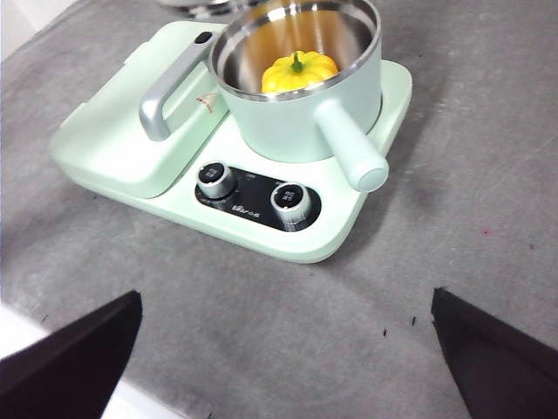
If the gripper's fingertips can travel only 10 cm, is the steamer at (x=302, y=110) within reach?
no
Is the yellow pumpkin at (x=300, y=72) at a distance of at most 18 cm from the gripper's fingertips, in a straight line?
no
